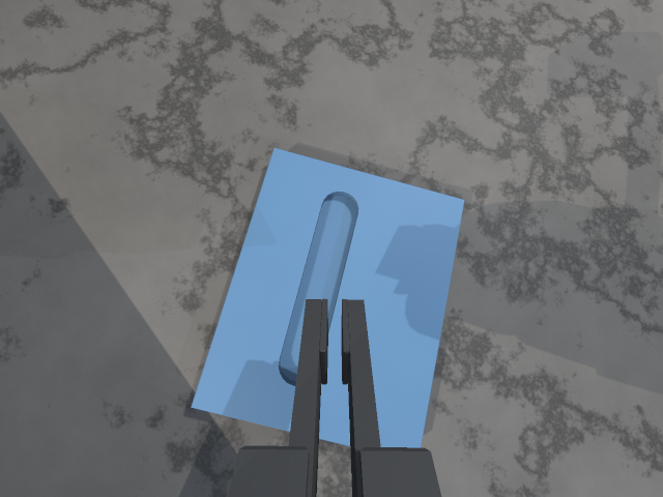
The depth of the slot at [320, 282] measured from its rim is 0.3 in.
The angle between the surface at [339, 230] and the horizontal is 0°.
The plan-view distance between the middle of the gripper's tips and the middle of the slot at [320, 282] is 0.6 in.
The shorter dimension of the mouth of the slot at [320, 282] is 1.0 in.
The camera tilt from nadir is 10°.
